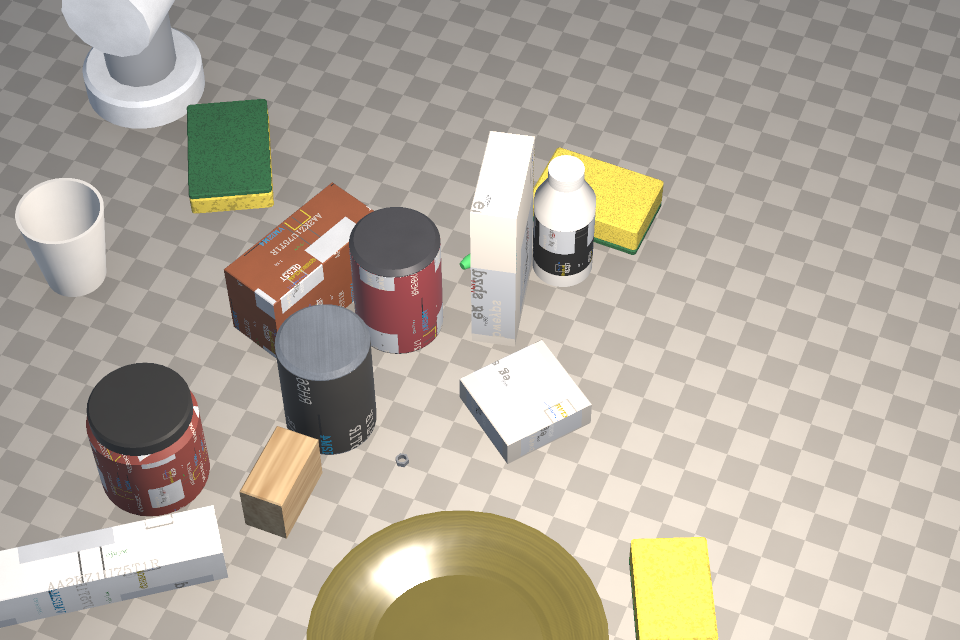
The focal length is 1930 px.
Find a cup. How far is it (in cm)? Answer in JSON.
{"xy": [61, 221], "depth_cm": 165.9}
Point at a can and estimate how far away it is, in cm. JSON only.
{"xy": [327, 376], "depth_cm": 147.1}
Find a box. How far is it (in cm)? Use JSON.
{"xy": [295, 266], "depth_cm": 157.6}
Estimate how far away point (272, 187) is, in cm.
172.1
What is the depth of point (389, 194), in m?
1.73
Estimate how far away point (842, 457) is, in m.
1.55
